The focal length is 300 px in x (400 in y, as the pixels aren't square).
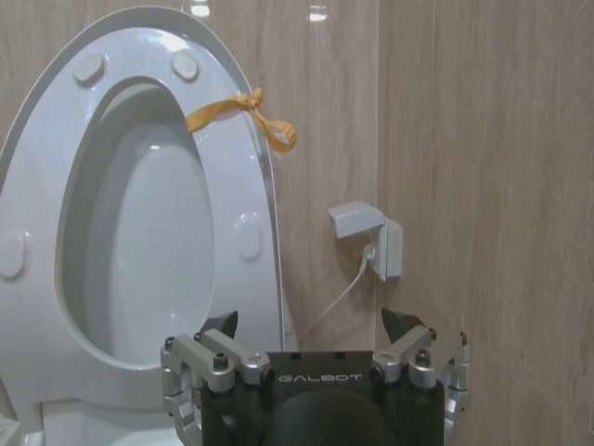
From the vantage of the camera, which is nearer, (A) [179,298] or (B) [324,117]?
(A) [179,298]

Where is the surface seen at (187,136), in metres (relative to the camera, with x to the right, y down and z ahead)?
(-0.173, -0.108, 0.465)

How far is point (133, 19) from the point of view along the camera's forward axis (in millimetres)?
459

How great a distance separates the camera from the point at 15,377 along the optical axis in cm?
36.6

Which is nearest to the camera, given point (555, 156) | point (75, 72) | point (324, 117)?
point (555, 156)

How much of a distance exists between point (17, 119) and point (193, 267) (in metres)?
0.279

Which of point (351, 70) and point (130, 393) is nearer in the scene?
point (130, 393)

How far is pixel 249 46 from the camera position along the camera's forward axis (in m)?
0.728

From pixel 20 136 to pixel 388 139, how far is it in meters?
0.682

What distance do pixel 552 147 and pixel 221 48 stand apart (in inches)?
17.70

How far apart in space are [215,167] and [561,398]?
46.2 centimetres

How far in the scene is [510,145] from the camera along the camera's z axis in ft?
1.269

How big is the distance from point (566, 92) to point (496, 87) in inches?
3.71

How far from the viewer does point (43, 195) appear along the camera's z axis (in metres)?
0.380

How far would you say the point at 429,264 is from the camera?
577 mm

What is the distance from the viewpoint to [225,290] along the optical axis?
39.6 cm

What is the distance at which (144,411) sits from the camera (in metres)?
0.420

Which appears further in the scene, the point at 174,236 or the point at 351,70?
the point at 351,70

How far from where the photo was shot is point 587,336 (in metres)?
0.302

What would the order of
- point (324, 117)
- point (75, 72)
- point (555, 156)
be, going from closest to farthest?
point (555, 156)
point (75, 72)
point (324, 117)

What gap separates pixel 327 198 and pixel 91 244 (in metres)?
0.505

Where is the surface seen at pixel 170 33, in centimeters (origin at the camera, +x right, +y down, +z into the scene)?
(-19.0, -21.6, 44.0)

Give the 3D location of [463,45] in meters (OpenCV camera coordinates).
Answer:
(0.261, -0.218, 0.469)
